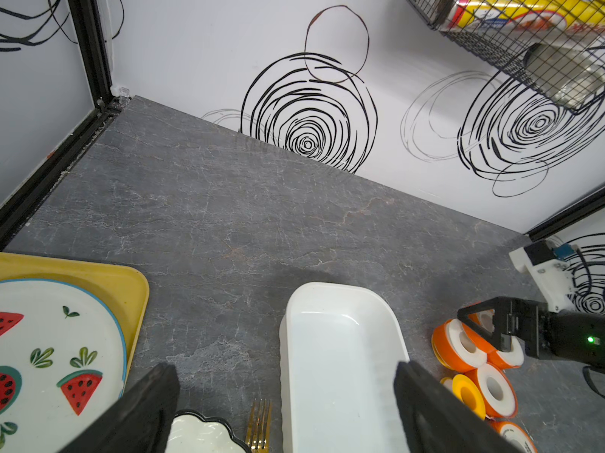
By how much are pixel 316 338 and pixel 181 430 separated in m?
0.187

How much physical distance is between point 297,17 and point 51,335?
551mm

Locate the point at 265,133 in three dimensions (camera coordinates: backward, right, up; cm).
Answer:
(-58.9, -8.8, 20.2)

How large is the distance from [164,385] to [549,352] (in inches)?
17.95

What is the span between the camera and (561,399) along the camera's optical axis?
19.28 inches

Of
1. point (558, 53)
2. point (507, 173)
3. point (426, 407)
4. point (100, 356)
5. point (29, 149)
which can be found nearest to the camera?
point (426, 407)

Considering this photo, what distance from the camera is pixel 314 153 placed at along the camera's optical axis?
63.0 cm

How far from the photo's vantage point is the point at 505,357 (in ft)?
1.408

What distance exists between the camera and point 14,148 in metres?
0.341

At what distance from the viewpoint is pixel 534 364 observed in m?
0.514

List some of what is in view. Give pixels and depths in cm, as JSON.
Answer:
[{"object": "watermelon plate", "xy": [3, 353], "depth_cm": 22.1}, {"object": "box", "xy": [288, 325], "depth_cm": 29.9}]

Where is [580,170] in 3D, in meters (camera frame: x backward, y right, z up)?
(-0.684, 0.690, 0.132)

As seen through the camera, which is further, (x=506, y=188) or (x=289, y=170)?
(x=506, y=188)

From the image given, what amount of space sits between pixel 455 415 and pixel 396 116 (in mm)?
599

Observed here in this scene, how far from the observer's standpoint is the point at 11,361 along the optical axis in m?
0.221

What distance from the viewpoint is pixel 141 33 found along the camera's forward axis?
449 millimetres

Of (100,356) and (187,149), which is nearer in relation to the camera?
(100,356)

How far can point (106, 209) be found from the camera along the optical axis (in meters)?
0.348
